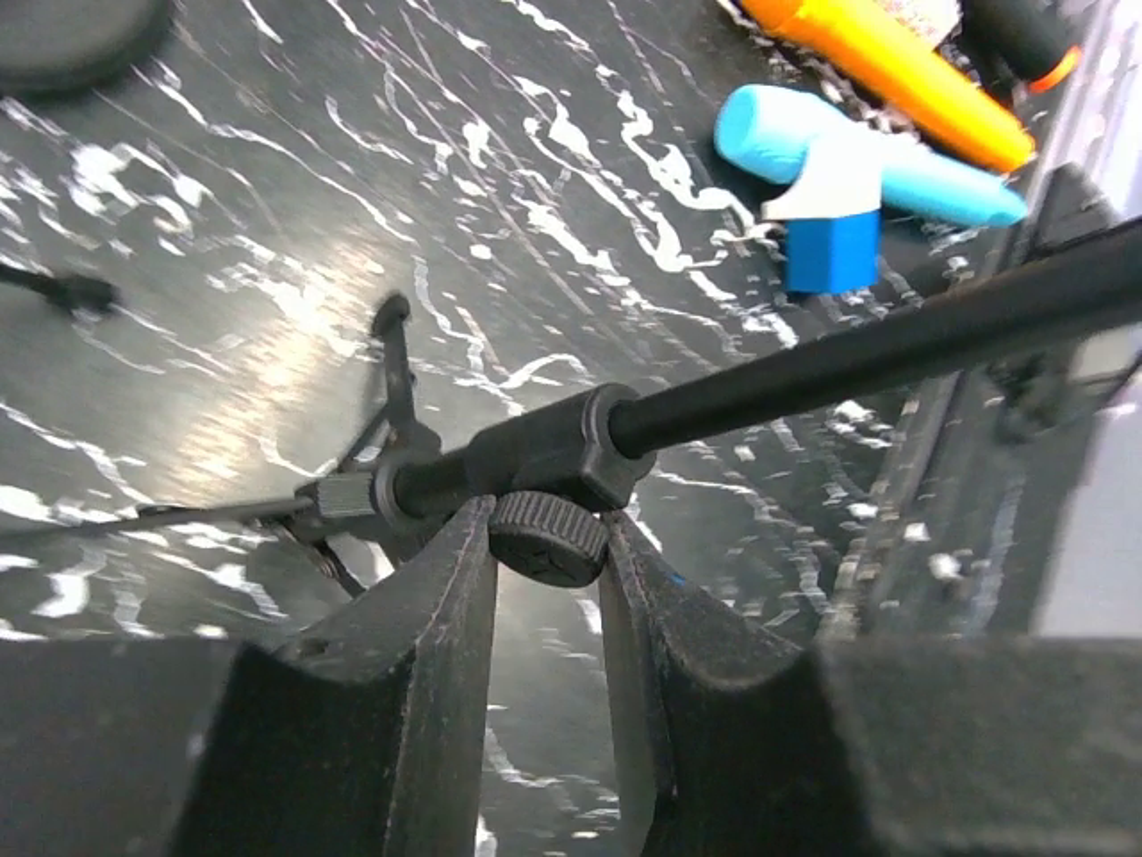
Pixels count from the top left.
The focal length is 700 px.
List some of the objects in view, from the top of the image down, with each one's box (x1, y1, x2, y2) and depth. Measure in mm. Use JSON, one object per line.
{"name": "orange marker", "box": [741, 0, 1035, 171], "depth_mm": 395}
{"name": "light blue marker", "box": [716, 86, 1028, 227], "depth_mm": 346}
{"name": "blue plastic block", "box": [785, 211, 880, 295], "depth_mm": 361}

